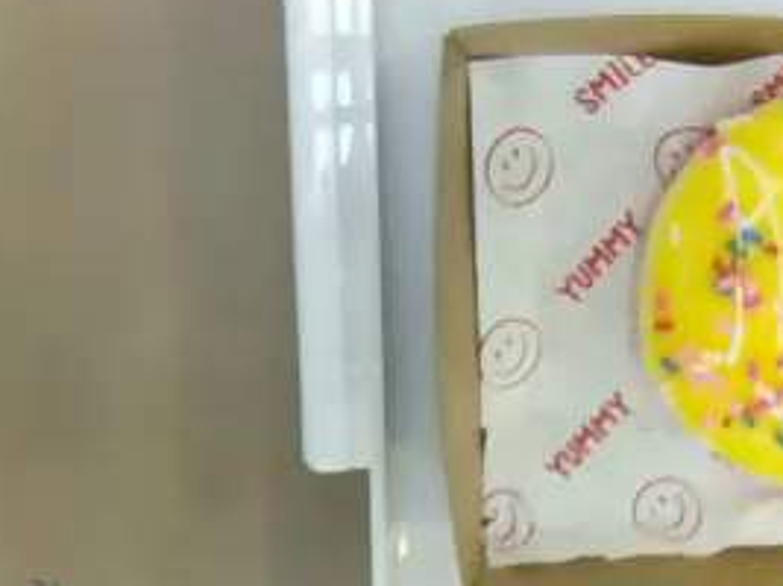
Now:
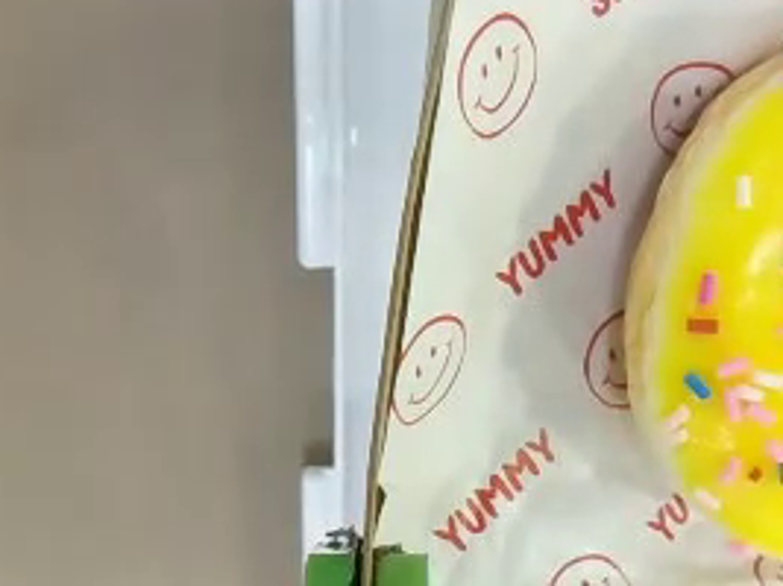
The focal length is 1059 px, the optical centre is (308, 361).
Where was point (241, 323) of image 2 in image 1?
[223, 555]
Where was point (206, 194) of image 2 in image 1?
[154, 341]
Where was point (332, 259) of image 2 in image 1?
[371, 459]
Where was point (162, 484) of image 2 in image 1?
out of view
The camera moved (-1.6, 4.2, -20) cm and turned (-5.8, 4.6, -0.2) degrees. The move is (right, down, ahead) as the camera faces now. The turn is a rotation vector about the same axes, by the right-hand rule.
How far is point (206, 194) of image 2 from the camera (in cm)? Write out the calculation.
In image 1: (154, 341)
Lens distortion: small
Without the rotation = (154, 341) rotated by (5.8, -4.6, 0.2) degrees = (65, 231)
Disparity in x = 65 - 206 = -141 px
Pixels from centre = 65 - 308 = -243 px
Depth = (focal length × move right - pixels from centre × move ahead) / disparity = (1059 × (-1.6) - (-243) × (-20)) / (-141) = (-1694.4 - 4860) / (-141) = -6554.4 / (-141) = 46.5 cm
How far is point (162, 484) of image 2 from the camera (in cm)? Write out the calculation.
In image 1: out of view, so can't triangulate
Depth by eye ≈ 52.0 cm
